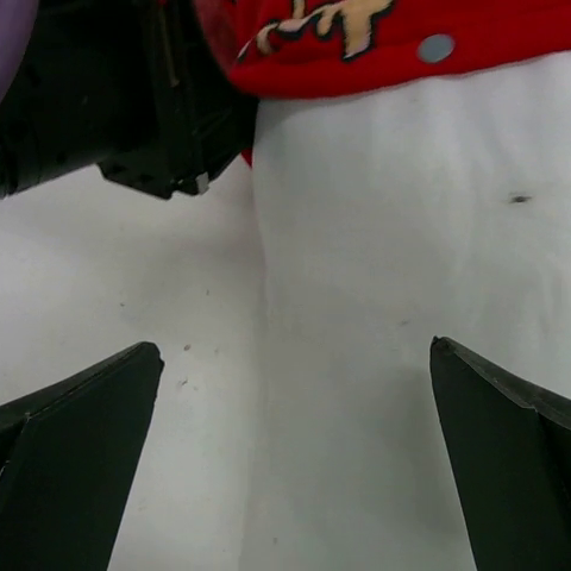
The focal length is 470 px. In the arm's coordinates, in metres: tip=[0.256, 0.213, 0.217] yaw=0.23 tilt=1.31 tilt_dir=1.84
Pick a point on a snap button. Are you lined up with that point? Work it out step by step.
Snap button: pixel (435, 48)
Where the gripper would land if lowered straight down: (347, 433)
Offset right in the image ≈ 0.057 m
Offset up in the image ≈ 0.114 m
Image right, in the arm's axes = (cos(yaw), sin(yaw)) = (cos(0.23), sin(0.23)) = (0.974, 0.228)
Image up, in the arm's axes = (-sin(yaw), cos(yaw)) = (-0.228, 0.974)
Move = offset right · image right + offset up · image up = 0.057 · (0.974, 0.228) + 0.114 · (-0.228, 0.974) = (0.030, 0.124) m
Goal = tip + move = (0.256, 0.213) + (0.030, 0.124) = (0.286, 0.337) m
Distance to move = √(0.030² + 0.124²) = 0.128 m
Lined up (within 0.02 m)? 0.128 ≥ 0.02, so no
